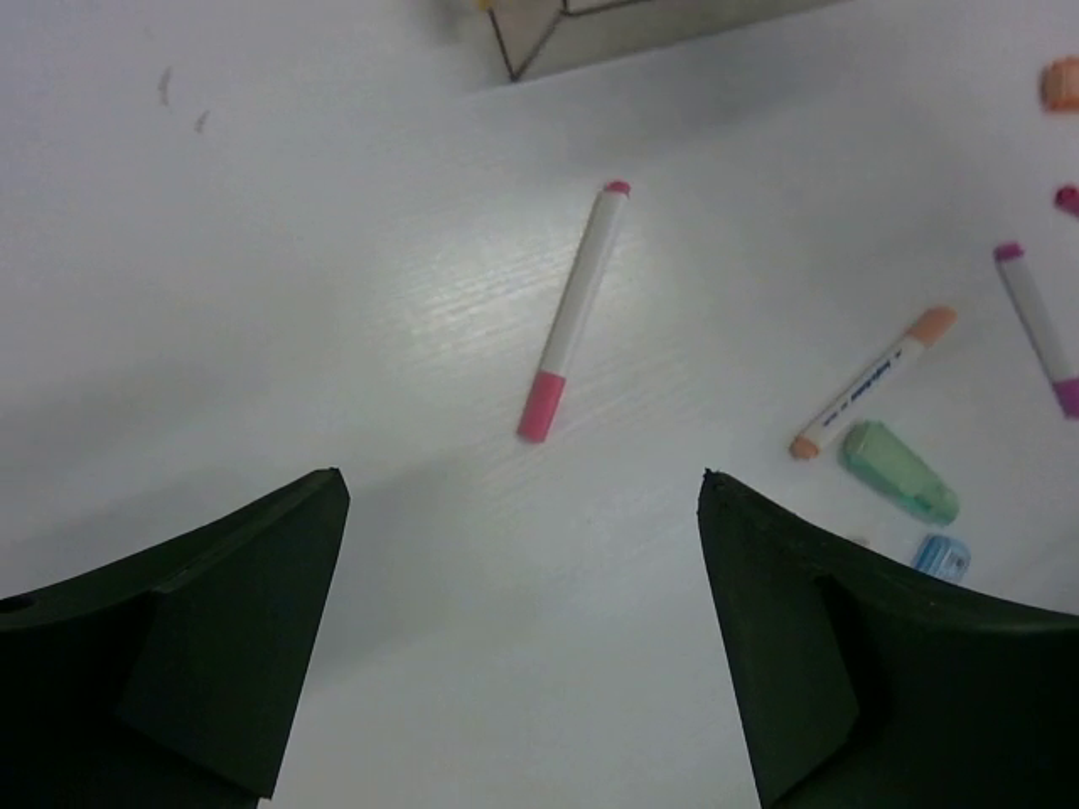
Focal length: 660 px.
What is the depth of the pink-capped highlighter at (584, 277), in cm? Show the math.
True size: about 12.3 cm
Opposite edges: (529, 441), (618, 181)
Size in pixels = sqrt((618 - 529)^2 + (441 - 181)^2) = 275 px
Distance = focal length * true size / size in pixels = 660 * 12.3 / 275 = 29.5 cm
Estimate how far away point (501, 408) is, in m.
0.291
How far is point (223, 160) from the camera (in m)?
0.251
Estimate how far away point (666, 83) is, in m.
0.307
